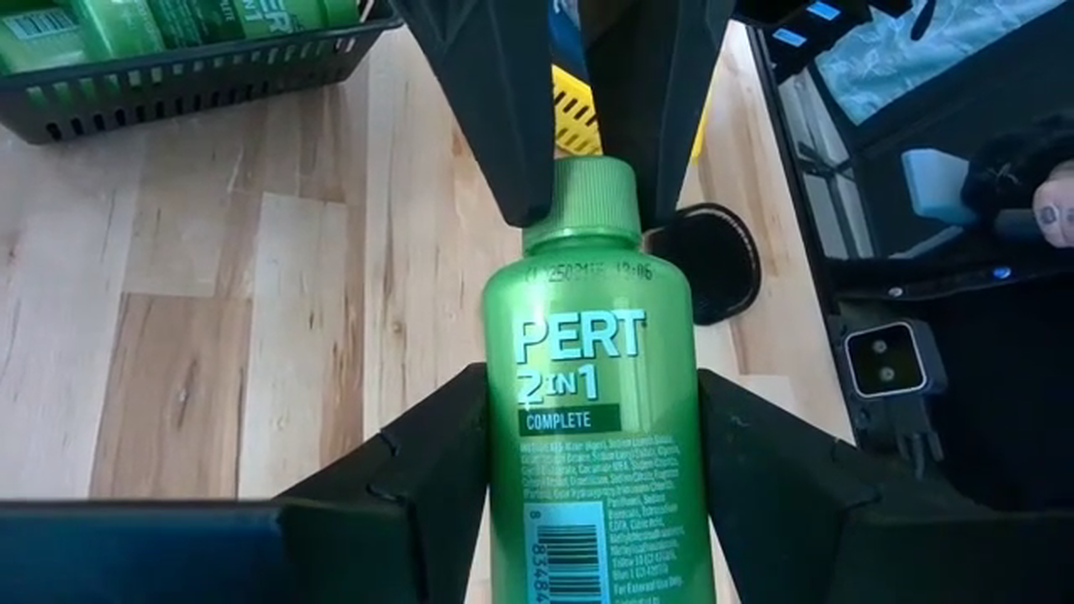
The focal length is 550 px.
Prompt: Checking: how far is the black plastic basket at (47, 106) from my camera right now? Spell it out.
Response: Seven inches

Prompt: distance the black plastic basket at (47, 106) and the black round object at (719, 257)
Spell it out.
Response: Thirteen inches

